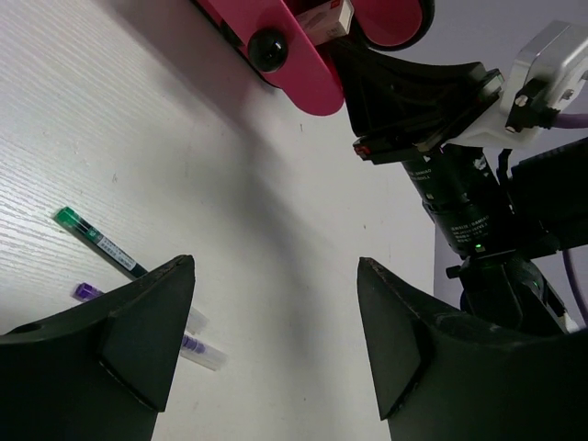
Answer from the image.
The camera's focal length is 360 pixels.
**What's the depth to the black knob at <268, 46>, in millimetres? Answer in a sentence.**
The black knob at <268, 46> sits about 254 millimeters away.

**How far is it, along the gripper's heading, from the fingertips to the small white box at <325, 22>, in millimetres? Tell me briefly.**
Roughly 225 millimeters.

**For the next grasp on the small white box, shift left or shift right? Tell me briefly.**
right

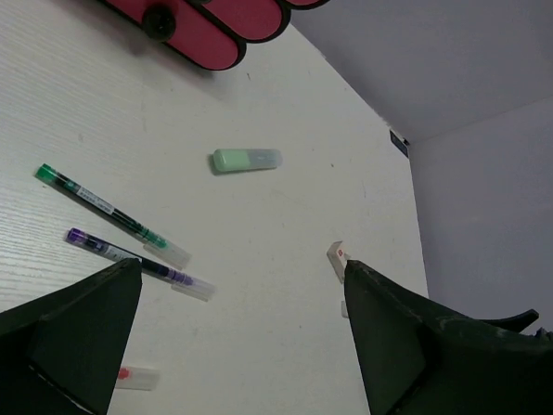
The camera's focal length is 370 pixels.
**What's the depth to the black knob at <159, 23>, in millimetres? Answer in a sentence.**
The black knob at <159, 23> sits about 323 millimeters away.

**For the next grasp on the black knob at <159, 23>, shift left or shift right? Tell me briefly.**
left

